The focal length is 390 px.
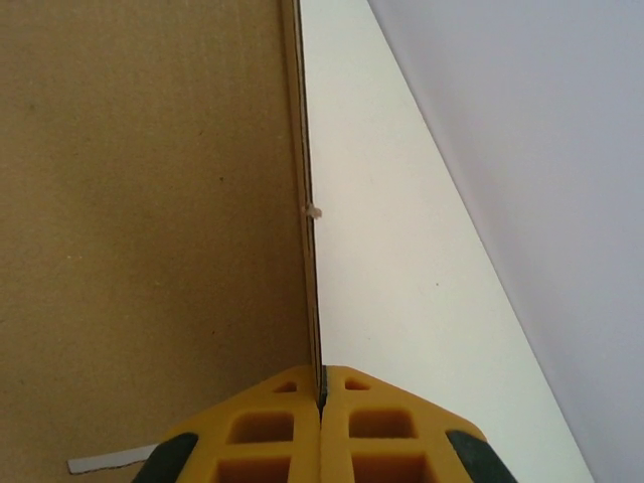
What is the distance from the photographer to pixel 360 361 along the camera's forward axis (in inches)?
10.14

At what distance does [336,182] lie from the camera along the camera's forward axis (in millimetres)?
288

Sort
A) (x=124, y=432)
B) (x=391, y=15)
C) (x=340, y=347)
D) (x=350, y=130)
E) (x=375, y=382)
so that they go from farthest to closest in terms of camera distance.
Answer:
(x=391, y=15) > (x=350, y=130) > (x=340, y=347) > (x=124, y=432) > (x=375, y=382)

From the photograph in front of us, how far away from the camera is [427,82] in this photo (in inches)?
17.86

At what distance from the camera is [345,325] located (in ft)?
0.843

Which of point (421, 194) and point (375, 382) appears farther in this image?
point (421, 194)

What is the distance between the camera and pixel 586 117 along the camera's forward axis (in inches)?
14.66

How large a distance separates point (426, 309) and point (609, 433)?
322 millimetres

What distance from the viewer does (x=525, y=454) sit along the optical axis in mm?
373

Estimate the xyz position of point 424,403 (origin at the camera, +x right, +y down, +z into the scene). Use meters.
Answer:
(0.019, 0.030, 0.073)

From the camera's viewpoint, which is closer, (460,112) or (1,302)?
(1,302)

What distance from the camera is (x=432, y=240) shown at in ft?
1.174

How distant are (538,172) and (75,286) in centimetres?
43.7

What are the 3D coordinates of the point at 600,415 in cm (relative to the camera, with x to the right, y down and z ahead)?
(32.1, 20.2, 45.2)

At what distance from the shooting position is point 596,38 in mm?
350

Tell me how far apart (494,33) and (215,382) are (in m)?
0.434

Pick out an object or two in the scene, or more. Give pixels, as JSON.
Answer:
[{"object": "small pale fleck", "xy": [313, 211]}]

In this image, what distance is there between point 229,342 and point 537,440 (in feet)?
1.368
